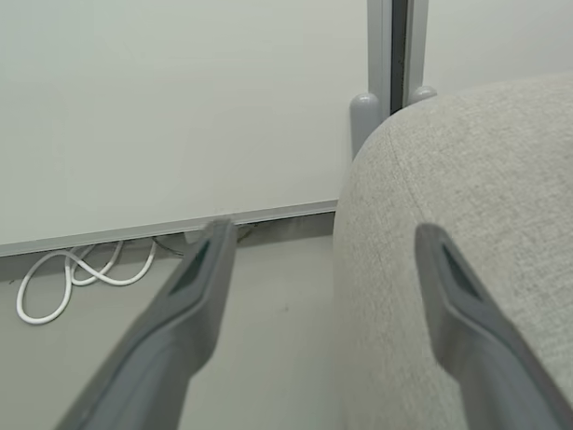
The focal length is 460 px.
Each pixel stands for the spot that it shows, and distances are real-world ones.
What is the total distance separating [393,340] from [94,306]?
1.928 ft

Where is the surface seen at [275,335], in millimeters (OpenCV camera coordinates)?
(-14, 157, 597)

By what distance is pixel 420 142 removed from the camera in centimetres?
26.2

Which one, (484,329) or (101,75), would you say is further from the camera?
(101,75)

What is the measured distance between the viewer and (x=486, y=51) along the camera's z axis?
0.57 metres

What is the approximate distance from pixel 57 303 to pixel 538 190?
686mm

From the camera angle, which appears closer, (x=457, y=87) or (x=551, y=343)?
(x=551, y=343)

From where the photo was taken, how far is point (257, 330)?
1.989ft

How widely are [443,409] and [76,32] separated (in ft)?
1.82

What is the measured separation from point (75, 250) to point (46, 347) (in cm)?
19.2

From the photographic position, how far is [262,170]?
65.2cm

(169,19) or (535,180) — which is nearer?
(535,180)

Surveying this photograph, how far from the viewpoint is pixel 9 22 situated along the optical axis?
0.52 meters

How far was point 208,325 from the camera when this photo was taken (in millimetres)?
86

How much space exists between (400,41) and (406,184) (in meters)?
0.40

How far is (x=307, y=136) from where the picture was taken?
24.74 inches

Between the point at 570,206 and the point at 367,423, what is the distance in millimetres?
133

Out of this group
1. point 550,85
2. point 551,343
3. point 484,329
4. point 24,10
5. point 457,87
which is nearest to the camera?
point 484,329

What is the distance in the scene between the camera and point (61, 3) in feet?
1.69

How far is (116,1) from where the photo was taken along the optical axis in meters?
0.52

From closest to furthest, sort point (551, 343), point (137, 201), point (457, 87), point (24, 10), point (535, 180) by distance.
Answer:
point (551, 343), point (535, 180), point (24, 10), point (457, 87), point (137, 201)

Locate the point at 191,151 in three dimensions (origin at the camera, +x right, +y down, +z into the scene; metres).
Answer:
(-0.127, -0.085, 0.629)

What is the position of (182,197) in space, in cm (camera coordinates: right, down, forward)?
(-14.8, -2.5, 66.8)
